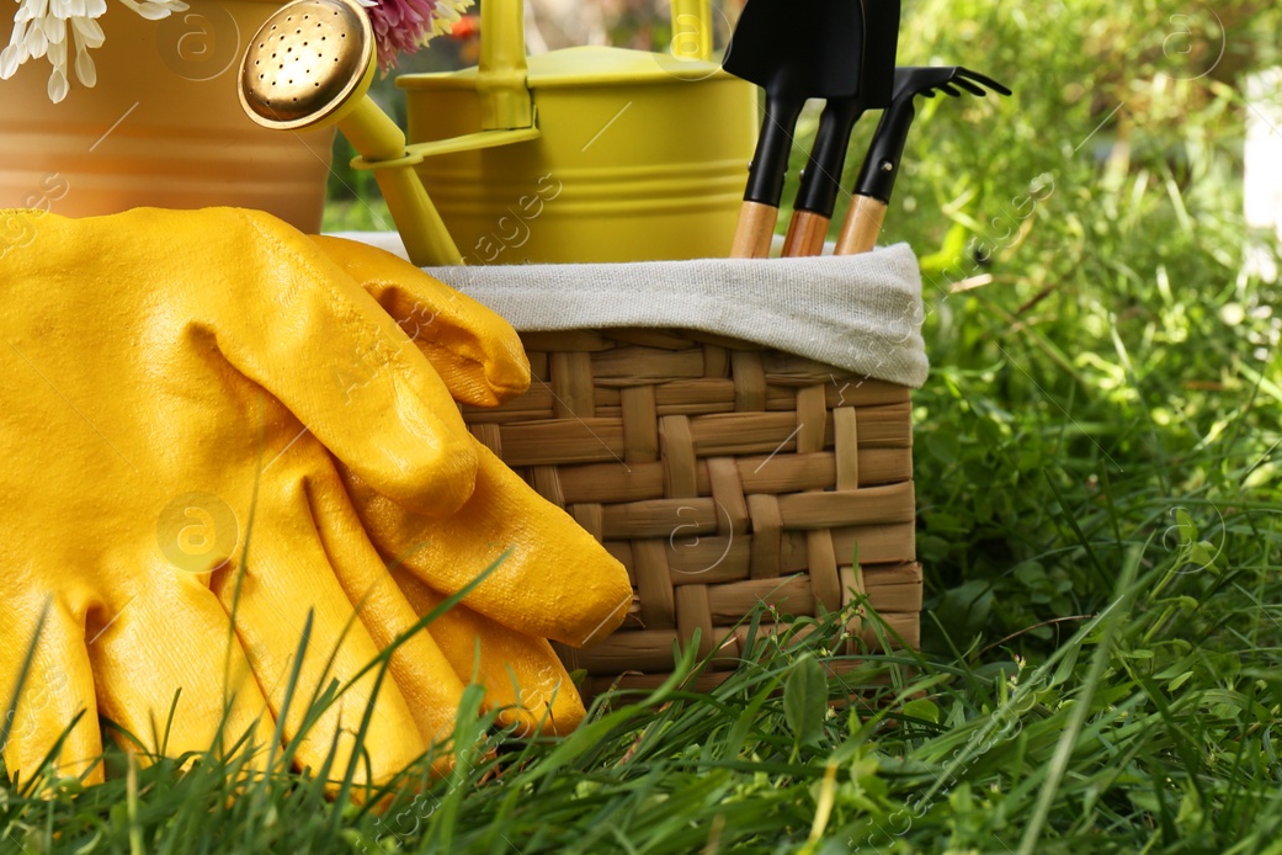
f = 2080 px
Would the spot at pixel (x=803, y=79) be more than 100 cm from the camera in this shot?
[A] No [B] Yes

[A] No

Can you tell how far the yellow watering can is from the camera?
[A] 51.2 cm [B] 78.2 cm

[B] 78.2 cm

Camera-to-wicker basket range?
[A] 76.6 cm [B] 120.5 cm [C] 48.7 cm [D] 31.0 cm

[A] 76.6 cm

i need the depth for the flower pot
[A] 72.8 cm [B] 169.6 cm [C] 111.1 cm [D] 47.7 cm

[A] 72.8 cm

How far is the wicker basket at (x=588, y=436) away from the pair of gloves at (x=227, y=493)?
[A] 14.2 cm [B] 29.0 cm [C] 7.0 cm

[A] 14.2 cm

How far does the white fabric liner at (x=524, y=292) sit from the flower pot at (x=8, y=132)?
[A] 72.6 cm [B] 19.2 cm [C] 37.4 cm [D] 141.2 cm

[B] 19.2 cm

